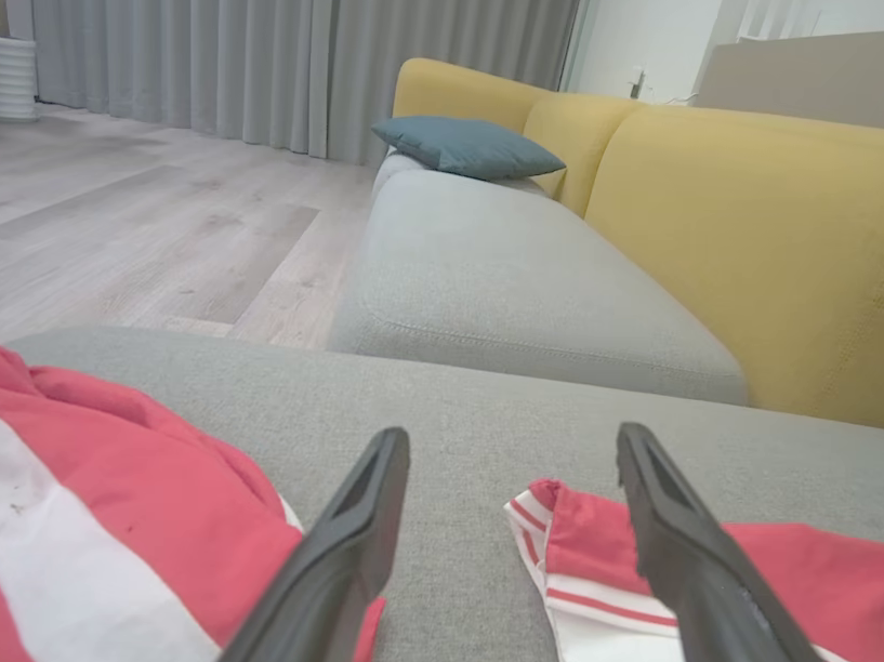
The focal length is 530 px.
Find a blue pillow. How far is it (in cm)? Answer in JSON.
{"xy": [469, 147], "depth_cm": 157.1}
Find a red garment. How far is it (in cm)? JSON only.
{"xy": [60, 539], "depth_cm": 19.1}
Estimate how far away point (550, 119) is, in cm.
215.1
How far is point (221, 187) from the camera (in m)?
2.173
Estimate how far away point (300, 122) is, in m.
3.215
